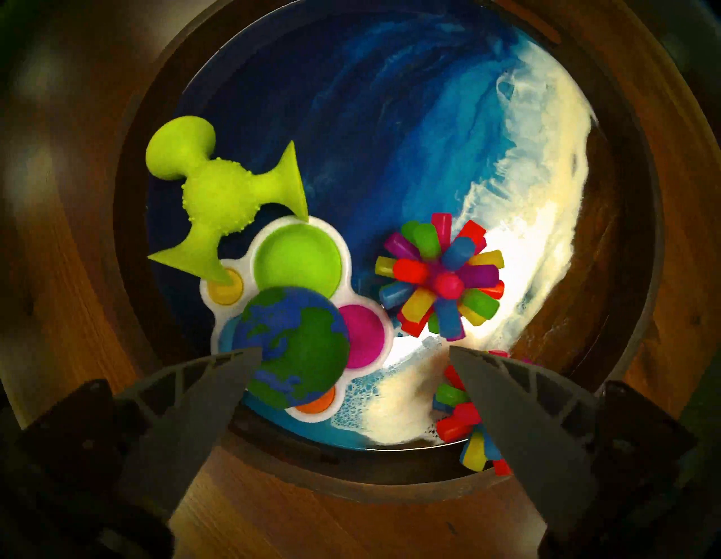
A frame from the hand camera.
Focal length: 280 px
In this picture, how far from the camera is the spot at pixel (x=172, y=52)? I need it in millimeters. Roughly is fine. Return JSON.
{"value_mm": 166}

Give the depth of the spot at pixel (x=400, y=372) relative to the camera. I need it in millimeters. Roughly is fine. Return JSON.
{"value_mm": 194}

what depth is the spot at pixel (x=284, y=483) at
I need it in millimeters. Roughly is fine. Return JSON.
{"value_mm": 202}

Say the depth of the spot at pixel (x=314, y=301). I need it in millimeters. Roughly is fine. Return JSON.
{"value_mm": 134}

